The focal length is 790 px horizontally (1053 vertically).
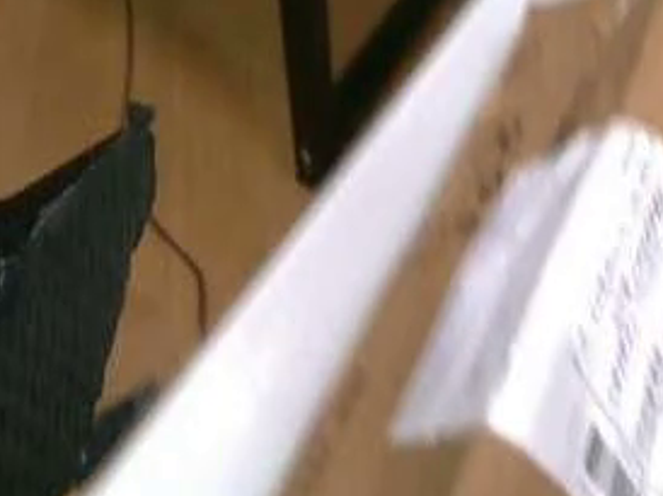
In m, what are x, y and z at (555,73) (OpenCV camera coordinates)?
(0.069, -0.040, 0.232)

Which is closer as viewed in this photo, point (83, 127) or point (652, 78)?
point (652, 78)

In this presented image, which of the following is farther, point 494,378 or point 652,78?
point 652,78

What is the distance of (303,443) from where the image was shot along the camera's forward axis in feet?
0.645

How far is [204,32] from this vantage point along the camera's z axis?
1510 mm

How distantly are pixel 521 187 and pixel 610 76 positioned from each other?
0.113 ft

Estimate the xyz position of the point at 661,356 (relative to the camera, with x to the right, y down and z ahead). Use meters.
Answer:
(0.073, 0.018, 0.170)

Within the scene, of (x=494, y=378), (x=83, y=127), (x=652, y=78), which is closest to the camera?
(x=494, y=378)

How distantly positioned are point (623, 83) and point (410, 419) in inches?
3.42

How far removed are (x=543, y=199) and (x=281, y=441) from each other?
0.084 m

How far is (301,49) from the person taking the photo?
3.642ft

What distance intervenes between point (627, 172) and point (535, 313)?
0.128 ft

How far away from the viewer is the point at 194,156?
53.27 inches

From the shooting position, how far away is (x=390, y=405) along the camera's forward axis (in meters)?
0.181

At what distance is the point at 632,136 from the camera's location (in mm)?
183

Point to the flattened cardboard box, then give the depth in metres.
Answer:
[584,349], 0.160 metres

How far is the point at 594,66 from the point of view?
218mm

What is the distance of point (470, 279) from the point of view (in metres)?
0.192
